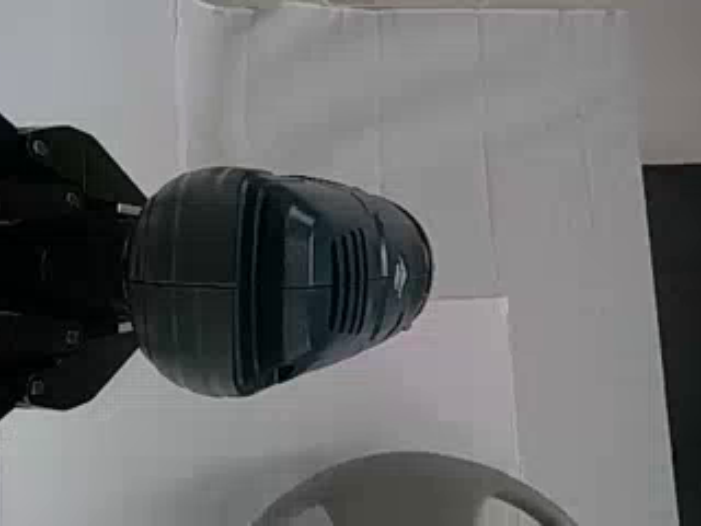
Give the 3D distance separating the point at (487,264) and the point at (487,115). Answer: ~0.330 m
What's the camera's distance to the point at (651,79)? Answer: Somewhere near 1.143 m.
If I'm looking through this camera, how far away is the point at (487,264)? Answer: Estimated at 1.009 m.
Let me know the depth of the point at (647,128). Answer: 1.133 m or so.
